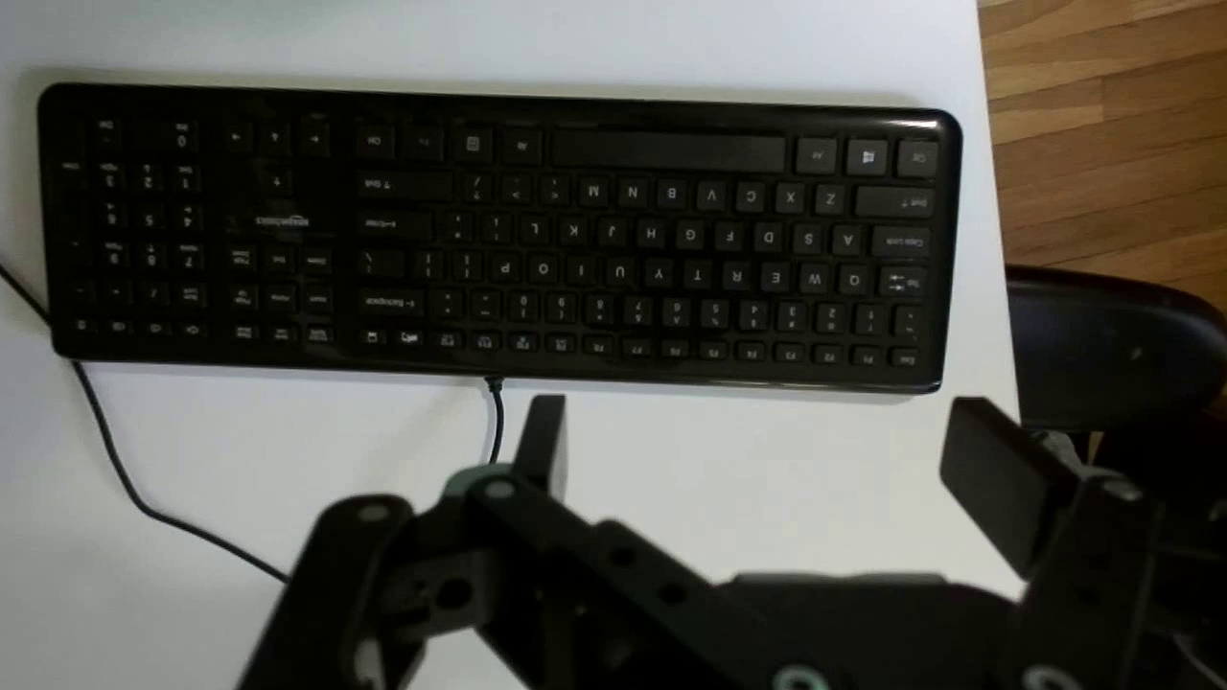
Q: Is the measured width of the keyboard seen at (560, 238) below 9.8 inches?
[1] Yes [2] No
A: [1]
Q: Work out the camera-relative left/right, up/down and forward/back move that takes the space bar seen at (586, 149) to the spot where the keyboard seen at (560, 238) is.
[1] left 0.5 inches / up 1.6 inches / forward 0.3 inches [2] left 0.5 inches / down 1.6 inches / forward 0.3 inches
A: [2]
